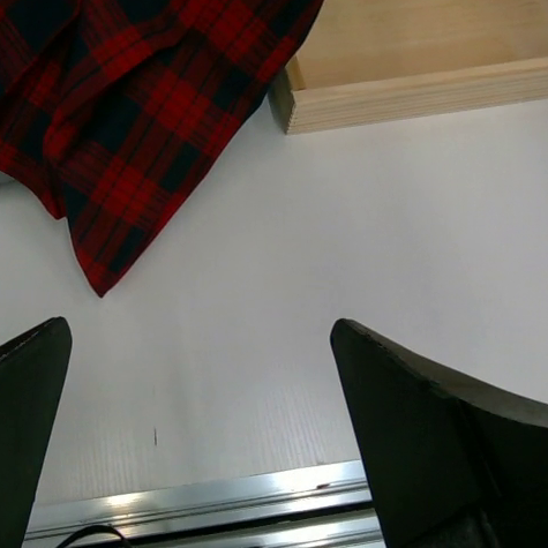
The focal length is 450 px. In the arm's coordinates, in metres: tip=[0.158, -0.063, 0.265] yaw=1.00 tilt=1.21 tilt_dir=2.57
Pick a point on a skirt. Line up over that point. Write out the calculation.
Skirt: at (105, 110)
Where the gripper would land: (203, 397)
Error right in the image ≈ -0.078 m
Error up in the image ≈ 0.202 m
Image right, in the arm's axes = (cos(yaw), sin(yaw)) = (cos(1.00), sin(1.00)) = (0.540, 0.841)
Image up, in the arm's axes = (-sin(yaw), cos(yaw)) = (-0.841, 0.540)
Move = error right * image right + error up * image up = -0.078 * (0.540, 0.841) + 0.202 * (-0.841, 0.540) = (-0.212, 0.043) m
New position = tip + move = (0.158, -0.063) + (-0.212, 0.043) = (-0.054, -0.020) m
Length of the move = sqrt((-0.212)^2 + 0.043^2) = 0.216 m
Lined up already (within 0.02 m)? 0.216 >= 0.02, so no
